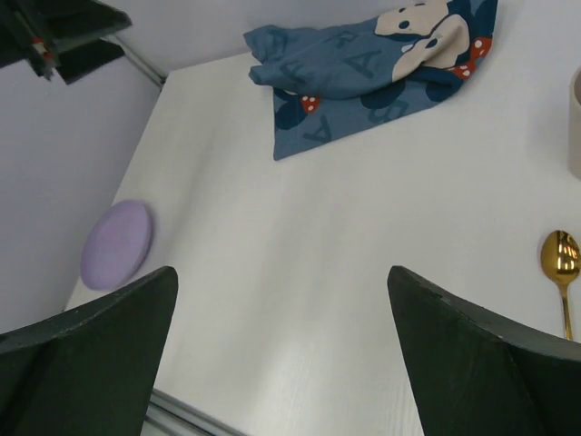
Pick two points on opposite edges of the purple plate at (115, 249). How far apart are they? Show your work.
Actual size ≈ 19.8 cm
Edges: (95, 289), (139, 202)
Size in pixels = sqrt((139 - 95)^2 + (289 - 202)^2) = 97 px
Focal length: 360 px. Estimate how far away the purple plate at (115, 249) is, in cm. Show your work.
Distance = focal length * actual size / size in pixels = 360 * 19.8 / 97 = 73.5 cm
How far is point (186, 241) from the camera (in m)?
0.652
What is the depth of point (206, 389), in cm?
51.2
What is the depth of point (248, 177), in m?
0.638
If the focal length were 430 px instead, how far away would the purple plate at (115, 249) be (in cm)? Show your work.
Distance = focal length * actual size / size in pixels = 430 * 19.8 / 97 = 87.8 cm
